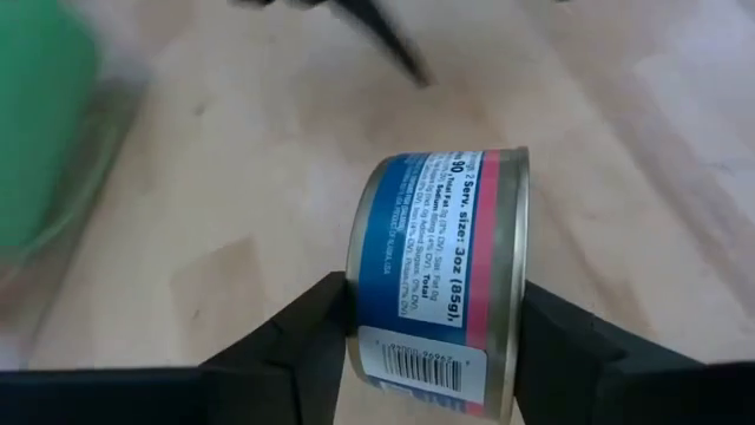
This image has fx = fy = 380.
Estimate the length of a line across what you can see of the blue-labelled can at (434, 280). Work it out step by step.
Physical size ~ 6.4 cm
Edges: (429, 402), (441, 153)
Size in pixels = sqrt((441 - 429)**2 + (402 - 153)**2) = 249 px
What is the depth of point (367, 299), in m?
0.091
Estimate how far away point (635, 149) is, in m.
0.177
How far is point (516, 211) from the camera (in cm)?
8.4
